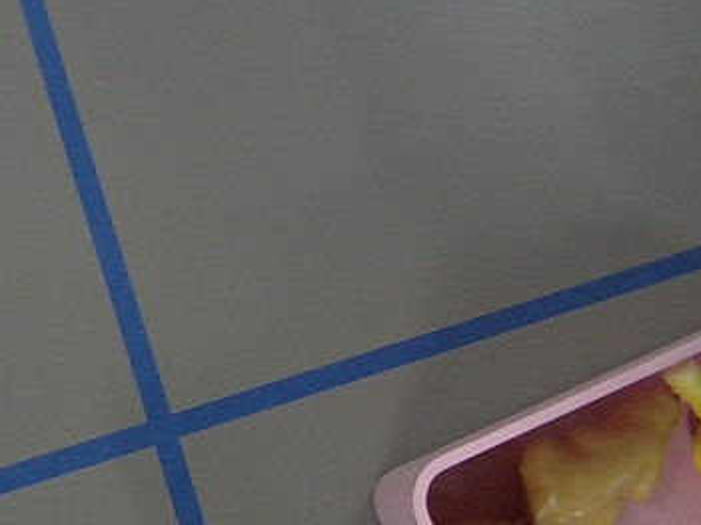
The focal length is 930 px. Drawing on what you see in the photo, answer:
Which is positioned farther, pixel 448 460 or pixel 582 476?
pixel 582 476

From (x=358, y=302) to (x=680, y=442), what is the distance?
0.496ft

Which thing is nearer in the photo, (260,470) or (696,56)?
(260,470)

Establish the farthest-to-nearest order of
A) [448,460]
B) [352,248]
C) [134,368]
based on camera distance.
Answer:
[352,248] → [134,368] → [448,460]

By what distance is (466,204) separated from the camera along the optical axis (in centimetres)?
41.8

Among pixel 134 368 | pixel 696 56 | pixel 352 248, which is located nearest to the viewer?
pixel 134 368

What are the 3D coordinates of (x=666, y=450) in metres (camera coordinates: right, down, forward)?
(0.131, 0.078, 0.396)

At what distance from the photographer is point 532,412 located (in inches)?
12.27

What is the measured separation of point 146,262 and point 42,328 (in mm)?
50

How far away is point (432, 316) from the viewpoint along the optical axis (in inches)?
15.93

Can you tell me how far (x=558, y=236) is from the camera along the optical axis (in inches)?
16.68

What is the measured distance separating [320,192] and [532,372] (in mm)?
121

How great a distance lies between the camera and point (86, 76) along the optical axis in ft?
1.29

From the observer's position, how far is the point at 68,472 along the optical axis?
1.183 ft

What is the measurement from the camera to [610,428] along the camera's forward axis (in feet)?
1.27

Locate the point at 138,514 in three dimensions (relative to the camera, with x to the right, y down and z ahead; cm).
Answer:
(-8.4, 9.9, 36.3)

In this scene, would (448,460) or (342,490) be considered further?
(342,490)

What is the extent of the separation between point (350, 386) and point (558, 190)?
13.2 cm

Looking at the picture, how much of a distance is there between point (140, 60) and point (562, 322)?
218 mm

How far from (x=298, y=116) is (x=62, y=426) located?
0.17 metres

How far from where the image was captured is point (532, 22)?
0.44m

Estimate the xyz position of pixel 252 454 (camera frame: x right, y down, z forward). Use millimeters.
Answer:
(-40, 78, 377)

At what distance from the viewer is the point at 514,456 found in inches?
15.39
